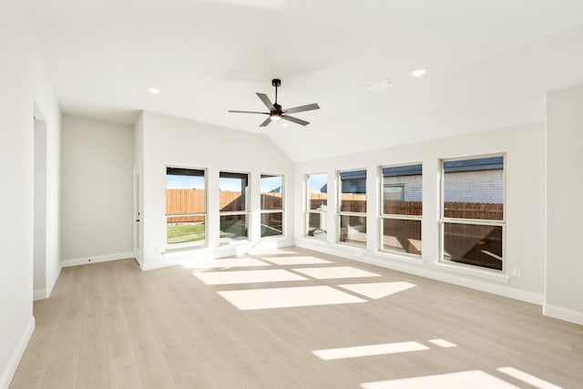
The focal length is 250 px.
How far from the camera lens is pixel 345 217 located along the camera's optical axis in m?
6.12

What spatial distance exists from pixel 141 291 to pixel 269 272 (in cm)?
202

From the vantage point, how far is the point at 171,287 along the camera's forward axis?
3.88 metres

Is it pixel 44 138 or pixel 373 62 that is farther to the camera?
pixel 44 138

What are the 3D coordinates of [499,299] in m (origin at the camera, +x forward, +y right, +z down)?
(3.52, 2.91, 1.46)

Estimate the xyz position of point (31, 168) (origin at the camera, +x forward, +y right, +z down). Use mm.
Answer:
(2629, -2716, -266)

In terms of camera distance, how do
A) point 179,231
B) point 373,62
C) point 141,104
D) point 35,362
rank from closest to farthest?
point 35,362 < point 373,62 < point 141,104 < point 179,231

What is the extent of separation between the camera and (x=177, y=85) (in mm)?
3609

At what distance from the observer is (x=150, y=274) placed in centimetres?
449

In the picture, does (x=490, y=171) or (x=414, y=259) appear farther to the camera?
(x=414, y=259)

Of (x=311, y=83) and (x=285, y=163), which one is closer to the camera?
(x=311, y=83)

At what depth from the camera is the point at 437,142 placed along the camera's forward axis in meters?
4.34

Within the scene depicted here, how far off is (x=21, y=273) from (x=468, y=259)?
5.69 m

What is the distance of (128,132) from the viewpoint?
18.5 feet

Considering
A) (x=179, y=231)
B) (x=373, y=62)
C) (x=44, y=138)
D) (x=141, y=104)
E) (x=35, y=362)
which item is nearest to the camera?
(x=35, y=362)

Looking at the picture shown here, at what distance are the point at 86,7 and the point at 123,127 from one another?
3973 mm

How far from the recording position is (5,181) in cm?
190

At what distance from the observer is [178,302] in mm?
3338

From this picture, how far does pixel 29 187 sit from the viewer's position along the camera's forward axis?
2.55 meters

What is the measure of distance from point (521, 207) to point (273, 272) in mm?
3914

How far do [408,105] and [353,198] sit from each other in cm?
252

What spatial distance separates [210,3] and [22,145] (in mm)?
2156

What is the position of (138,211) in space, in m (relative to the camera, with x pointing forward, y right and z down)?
(5.33, -3.23, 0.37)
